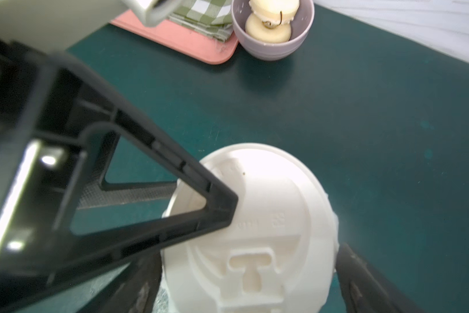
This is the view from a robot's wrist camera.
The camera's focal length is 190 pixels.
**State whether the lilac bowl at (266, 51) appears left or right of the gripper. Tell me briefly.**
Right!

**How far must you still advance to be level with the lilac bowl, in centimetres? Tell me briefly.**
25.0 centimetres more.

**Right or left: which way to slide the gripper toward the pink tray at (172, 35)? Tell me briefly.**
It's left for the pink tray.

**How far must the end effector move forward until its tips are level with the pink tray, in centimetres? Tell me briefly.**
Roughly 32.1 centimetres ahead of the tips.

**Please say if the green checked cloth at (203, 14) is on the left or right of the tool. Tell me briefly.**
It's left for the green checked cloth.

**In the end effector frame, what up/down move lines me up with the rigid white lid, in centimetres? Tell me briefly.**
That's 1.0 centimetres down, gripper frame.

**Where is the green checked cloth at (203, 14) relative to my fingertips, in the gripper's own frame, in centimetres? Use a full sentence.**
The gripper should go 7.1 centimetres left, 13.3 centimetres up and 34.6 centimetres forward.

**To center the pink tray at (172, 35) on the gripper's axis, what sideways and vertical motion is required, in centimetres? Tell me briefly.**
The gripper should go 12.2 centimetres left and 10.1 centimetres up.

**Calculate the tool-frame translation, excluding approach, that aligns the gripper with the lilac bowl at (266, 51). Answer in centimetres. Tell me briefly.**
Move the gripper 3.5 centimetres right and 7.9 centimetres up.

